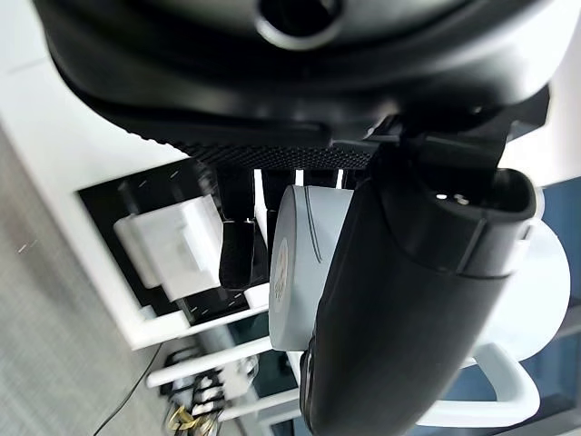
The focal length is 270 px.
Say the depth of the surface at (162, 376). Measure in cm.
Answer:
108.9 cm
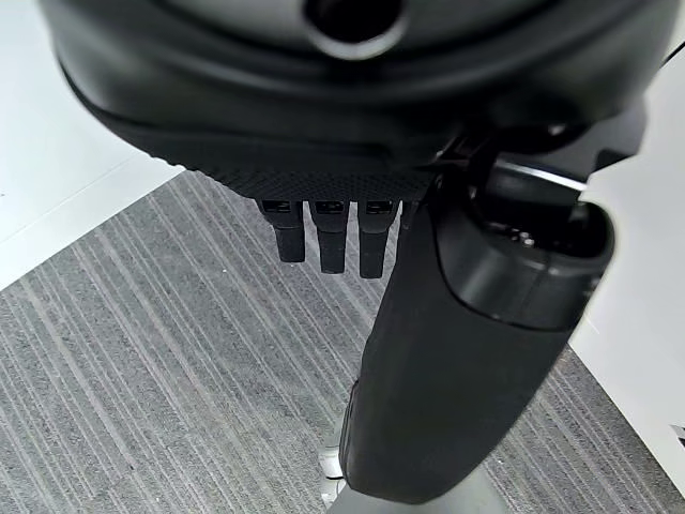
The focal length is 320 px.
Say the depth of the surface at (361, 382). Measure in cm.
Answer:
8.6 cm
